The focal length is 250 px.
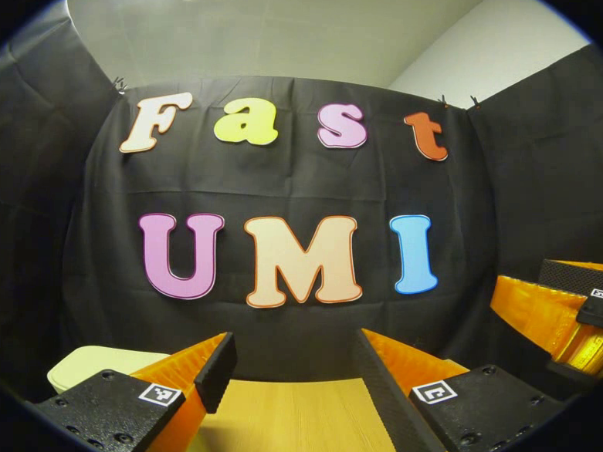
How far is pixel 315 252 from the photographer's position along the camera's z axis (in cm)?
72.0

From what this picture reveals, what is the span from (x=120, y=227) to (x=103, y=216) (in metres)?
0.11

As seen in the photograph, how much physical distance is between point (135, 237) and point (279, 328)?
0.59 meters

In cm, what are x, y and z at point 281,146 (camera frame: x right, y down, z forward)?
(-6.8, -31.2, 80.8)

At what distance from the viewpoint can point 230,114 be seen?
82.2 cm

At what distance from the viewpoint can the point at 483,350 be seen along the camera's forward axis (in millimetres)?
521

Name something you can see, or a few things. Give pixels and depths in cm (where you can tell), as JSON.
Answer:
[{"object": "garbage bin", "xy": [96, 365]}, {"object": "black cloth wall", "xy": [281, 187], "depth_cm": 76.9}]

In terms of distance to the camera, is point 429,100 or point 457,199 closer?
point 457,199

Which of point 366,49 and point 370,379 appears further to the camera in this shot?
point 366,49

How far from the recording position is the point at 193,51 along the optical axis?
152.8 centimetres

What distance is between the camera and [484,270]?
0.68m

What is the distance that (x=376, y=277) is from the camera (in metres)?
0.73

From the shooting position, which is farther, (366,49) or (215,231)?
(366,49)

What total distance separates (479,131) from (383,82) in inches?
65.72

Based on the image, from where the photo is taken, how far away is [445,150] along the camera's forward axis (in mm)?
849

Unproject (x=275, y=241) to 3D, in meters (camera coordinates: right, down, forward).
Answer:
(-0.077, 0.050, 0.719)

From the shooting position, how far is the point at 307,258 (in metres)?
0.71

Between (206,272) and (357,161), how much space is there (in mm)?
646
